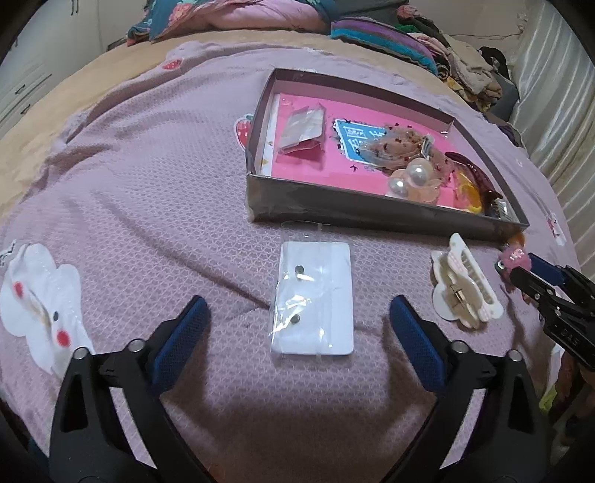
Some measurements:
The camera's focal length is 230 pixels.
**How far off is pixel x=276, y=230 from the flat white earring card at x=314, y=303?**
I'd say 5.5 cm.

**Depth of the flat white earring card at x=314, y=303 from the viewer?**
Depth: 11.4 cm.

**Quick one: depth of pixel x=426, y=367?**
Estimated at 6.5 cm.

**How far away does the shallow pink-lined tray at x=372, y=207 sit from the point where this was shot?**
I'd estimate 13.8 cm.

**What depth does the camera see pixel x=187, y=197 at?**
Roughly 14.9 cm from the viewpoint.

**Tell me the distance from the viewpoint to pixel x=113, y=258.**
Estimated at 11.3 cm.

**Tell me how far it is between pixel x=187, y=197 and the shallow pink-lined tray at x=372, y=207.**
The distance is about 12.7 cm.

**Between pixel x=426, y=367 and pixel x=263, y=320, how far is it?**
Roughly 8.4 cm.

